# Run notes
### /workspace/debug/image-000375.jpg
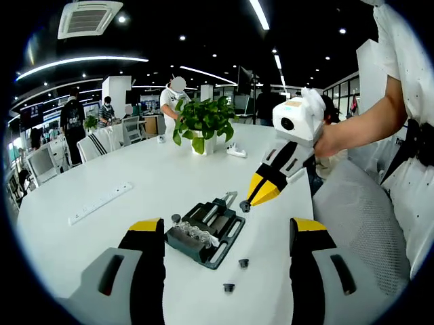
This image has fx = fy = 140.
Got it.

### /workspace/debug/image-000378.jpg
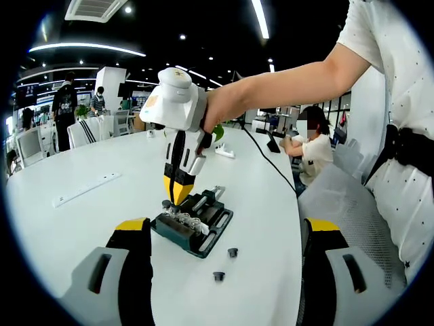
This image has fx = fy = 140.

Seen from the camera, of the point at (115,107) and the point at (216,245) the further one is the point at (115,107).
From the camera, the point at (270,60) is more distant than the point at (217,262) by 2.674 m.
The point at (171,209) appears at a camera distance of 0.230 m.
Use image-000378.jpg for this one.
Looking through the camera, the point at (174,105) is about 0.142 m away.
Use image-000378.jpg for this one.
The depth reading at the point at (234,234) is 0.267 m.
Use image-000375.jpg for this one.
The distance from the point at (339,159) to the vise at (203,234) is 0.932 m.
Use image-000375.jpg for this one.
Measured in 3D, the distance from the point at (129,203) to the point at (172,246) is 0.229 m.
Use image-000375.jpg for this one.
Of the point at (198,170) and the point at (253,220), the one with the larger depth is the point at (198,170).
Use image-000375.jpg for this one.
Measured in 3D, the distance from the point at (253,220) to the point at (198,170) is 0.306 m.
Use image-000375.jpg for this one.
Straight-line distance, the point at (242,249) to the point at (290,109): 0.270 m.
